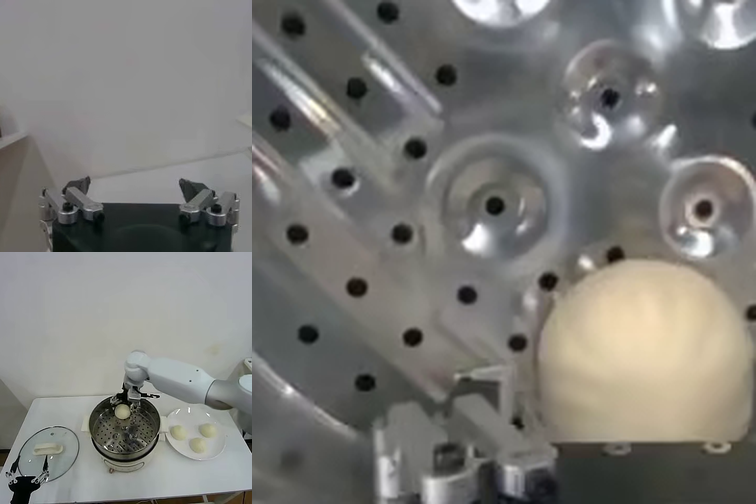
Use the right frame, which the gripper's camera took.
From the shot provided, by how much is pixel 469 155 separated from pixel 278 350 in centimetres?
8.6

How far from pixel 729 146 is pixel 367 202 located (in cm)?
12.2

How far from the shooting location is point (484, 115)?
0.220 metres

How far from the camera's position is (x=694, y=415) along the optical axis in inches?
8.35

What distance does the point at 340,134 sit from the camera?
21.9 centimetres

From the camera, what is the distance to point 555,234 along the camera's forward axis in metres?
0.233

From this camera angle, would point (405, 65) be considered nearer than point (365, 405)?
Yes

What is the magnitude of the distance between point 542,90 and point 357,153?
61 millimetres

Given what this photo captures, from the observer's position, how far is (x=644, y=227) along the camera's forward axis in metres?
0.234

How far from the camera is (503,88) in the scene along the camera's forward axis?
8.57 inches

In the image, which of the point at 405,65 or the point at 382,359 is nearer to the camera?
the point at 405,65

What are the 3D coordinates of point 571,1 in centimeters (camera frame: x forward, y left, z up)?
(21.1, -2.1, 7.8)

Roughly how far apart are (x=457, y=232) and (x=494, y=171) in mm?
23

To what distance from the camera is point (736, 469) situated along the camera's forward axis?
15.0cm

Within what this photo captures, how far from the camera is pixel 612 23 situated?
0.214 m

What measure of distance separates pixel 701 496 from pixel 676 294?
89 millimetres

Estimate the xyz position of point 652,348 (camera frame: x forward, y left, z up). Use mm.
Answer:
(216, -48, -31)

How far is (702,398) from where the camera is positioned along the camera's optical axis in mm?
214

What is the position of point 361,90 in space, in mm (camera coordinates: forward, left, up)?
(216, 42, 49)

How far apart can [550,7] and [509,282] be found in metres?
0.091
